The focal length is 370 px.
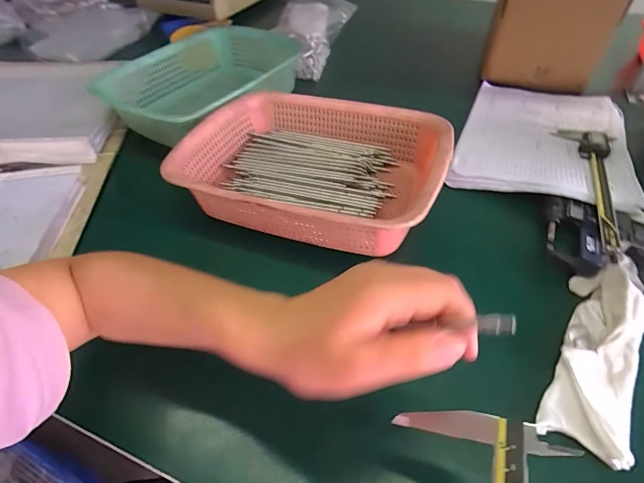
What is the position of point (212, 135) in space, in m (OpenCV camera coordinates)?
(-0.134, -0.130, 0.455)

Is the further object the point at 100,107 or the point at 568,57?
the point at 568,57

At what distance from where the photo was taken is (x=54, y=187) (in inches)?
18.01

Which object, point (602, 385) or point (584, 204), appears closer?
point (602, 385)

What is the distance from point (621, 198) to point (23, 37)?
3.264 ft

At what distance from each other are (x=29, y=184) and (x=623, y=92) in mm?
887

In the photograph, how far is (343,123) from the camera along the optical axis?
0.493 meters

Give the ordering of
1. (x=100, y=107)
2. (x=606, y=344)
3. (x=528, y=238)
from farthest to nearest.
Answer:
(x=100, y=107)
(x=528, y=238)
(x=606, y=344)

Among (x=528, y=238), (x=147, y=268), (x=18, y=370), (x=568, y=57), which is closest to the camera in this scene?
(x=18, y=370)

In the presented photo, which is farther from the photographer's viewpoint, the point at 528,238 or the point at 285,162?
the point at 285,162

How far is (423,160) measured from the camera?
0.466m

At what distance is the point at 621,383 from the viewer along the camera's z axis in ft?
0.946

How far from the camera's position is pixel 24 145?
480 millimetres

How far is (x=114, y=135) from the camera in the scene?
21.42 inches

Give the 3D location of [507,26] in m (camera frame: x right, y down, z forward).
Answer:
(0.297, -0.343, 0.578)

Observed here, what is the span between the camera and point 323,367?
185mm

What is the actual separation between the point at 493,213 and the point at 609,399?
0.216 meters

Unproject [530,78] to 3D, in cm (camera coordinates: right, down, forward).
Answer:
(35.5, -27.8, 61.6)

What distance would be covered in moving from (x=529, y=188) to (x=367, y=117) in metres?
0.216

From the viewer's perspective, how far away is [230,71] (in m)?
0.664

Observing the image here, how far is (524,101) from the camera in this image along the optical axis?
59.7cm

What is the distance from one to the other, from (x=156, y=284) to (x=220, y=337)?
0.069 m

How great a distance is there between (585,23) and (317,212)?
1.762ft
